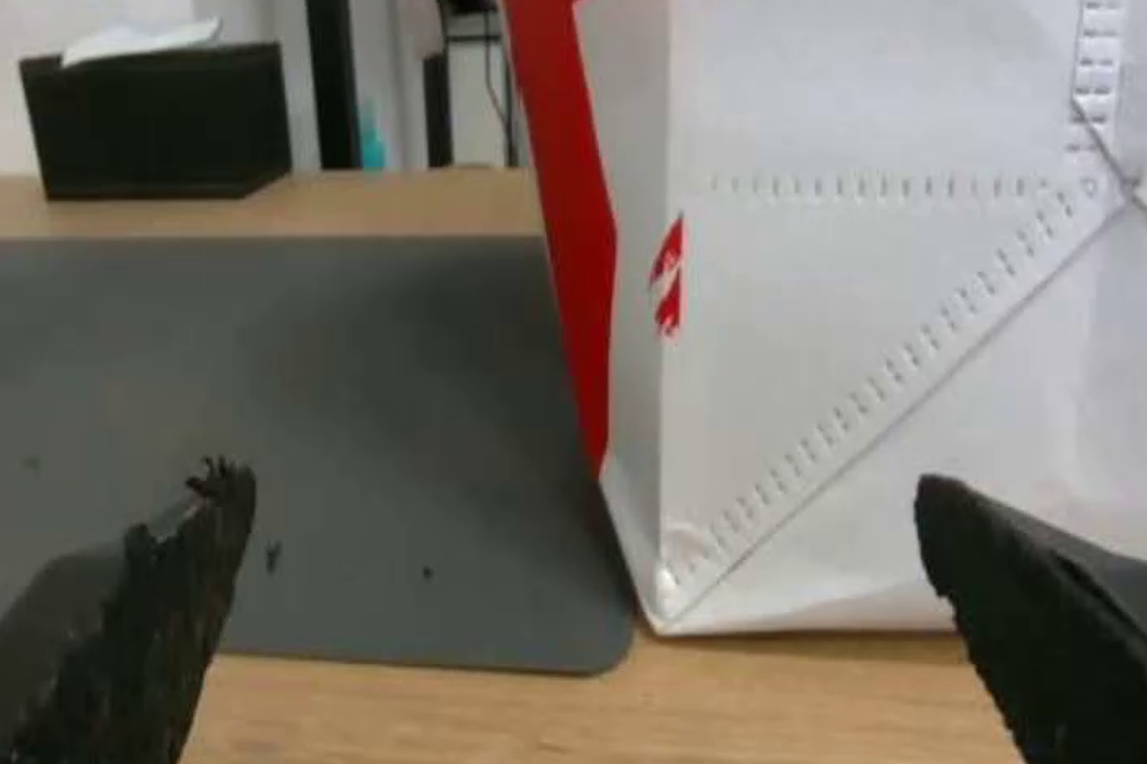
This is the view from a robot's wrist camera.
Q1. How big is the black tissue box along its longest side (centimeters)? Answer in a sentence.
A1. Physically, the black tissue box is about 22.8 cm in length.

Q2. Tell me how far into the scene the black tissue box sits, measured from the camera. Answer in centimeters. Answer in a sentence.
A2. The photo places the black tissue box at a depth of 70.9 cm.

